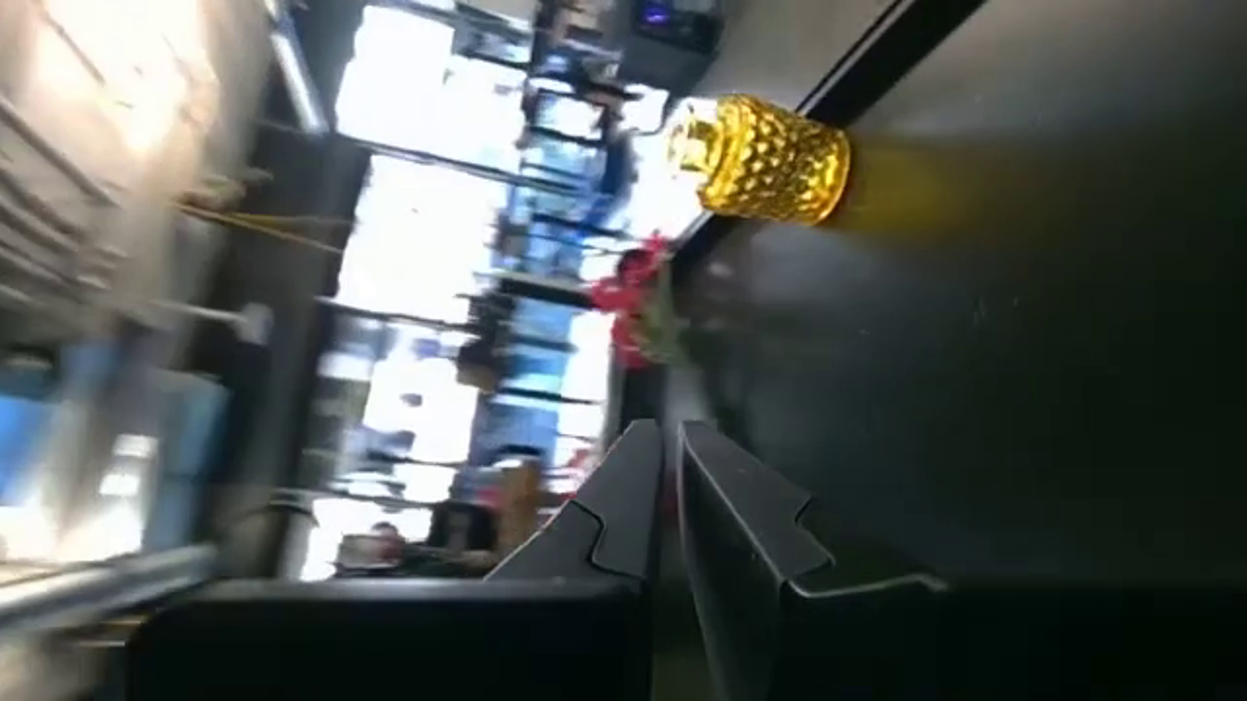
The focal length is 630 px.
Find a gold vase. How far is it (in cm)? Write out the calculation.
Position in the image: (764, 156)
Opposite edges: (673, 134), (843, 191)
Span in the image = √((843 − 673)² + (191 − 134)²) = 179 px
Real span ≈ 10.7 cm
Depth = focal length × real span ÷ span in the image = 630 × 10.7 ÷ 179 = 37.7 cm
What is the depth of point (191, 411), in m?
3.92
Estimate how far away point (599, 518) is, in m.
0.07
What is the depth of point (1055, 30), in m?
0.25
